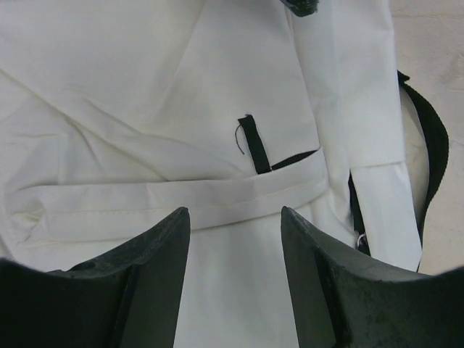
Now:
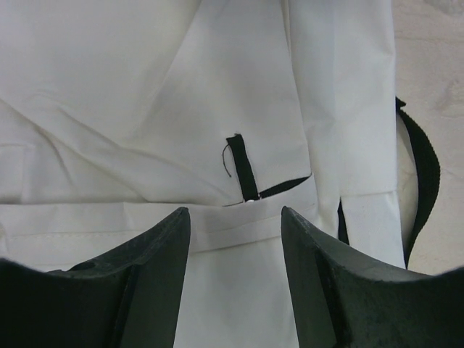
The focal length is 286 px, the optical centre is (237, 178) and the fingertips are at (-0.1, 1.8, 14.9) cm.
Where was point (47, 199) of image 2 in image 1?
[79, 180]
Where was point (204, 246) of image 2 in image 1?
[219, 220]
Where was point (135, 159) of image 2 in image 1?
[154, 142]
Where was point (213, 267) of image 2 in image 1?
[229, 240]
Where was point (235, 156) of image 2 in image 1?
[247, 135]
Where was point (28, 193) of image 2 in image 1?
[63, 175]
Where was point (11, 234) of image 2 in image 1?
[51, 212]
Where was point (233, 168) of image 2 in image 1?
[246, 146]
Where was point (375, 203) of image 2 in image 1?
[384, 174]
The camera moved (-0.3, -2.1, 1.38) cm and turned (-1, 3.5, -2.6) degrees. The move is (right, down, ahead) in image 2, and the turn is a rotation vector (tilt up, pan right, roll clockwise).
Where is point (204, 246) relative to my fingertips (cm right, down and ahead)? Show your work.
Same point in image 1: (219, 220)
Lens distortion: small
Without the rotation = (219, 220) rotated by (1, -3.5, 2.6) degrees = (200, 214)
Parallax in y = 214 - 246 = -32 px
Pixels from centre = 214 - 178 = 36 px
Depth = (focal length · move down - pixels from centre · move ahead) / parallax = (286 · (-2.1) - 36 · 1.38) / (-32) = (-600.6 - 49.68) / (-32) = -650.28 / (-32) = 20.3 cm
Right of the camera = (x - centre x) · depth / focal length = (204 - 237) · 20.3 / 286 = -2.3 cm
Down from the camera = (y - centre y) · depth / focal length = (246 - 178) · 20.3 / 286 = 4.8 cm
Offset = (right, down, depth) - fingertips = (-2.3, 4.8, 20.3) - (-0.1, 1.8, 14.9) = (-2.2, 3.0, 5.4) cm
Between the fingers? no
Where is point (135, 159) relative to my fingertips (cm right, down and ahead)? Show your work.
Same point in image 1: (154, 142)
Lens distortion: small
Without the rotation = (154, 142) rotated by (1, -3.5, 2.6) degrees = (136, 132)
Parallax in y = 132 - 159 = -27 px
Pixels from centre = 132 - 178 = -46 px
Depth = (focal length · move down - pixels from centre · move ahead) / parallax = (286 · (-2.1) - (-46) · 1.38) / (-27) = (-600.6 - (-63.48)) / (-27) = -537.12 / (-27) = 19.9 cm
Right of the camera = (x - centre x) · depth / focal length = (135 - 237) · 19.9 / 286 = -7.1 cm
Down from the camera = (y - centre y) · depth / focal length = (159 - 178) · 19.9 / 286 = -1.3 cm
Offset = (right, down, depth) - fingertips = (-7.1, -1.3, 19.9) - (-0.1, 1.8, 14.9) = (-7.0, -3.1, 5.0) cm
Between the fingers? no
